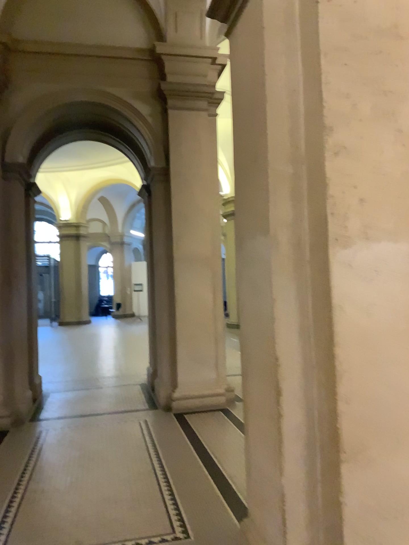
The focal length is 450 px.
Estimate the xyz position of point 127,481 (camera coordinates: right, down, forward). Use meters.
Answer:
(-0.61, 1.73, 3.65)

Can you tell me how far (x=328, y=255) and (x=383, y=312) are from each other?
36 centimetres

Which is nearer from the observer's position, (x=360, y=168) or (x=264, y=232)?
(x=360, y=168)

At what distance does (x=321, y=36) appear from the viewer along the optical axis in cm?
197

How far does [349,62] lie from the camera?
2004 millimetres

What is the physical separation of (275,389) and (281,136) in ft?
3.86

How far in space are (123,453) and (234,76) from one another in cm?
342

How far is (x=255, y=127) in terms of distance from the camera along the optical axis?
7.50 ft

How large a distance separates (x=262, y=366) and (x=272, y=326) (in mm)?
271

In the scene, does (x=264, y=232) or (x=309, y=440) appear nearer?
(x=309, y=440)

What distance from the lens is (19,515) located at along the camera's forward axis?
3.16 meters

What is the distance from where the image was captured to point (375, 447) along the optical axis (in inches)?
76.7

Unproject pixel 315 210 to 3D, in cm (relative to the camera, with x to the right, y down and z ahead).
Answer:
(50, -25, 202)

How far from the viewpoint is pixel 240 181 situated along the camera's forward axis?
7.76ft

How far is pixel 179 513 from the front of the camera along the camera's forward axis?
3.14 meters

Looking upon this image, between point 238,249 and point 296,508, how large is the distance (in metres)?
1.26

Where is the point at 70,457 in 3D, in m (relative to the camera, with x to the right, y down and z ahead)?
(-1.22, 1.74, 4.14)

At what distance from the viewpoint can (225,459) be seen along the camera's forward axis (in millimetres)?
4023

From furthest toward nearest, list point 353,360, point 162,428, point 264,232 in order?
point 162,428
point 264,232
point 353,360

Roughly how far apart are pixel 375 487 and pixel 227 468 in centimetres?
213

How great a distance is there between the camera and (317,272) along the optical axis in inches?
80.8

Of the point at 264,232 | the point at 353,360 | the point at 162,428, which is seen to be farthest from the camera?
the point at 162,428
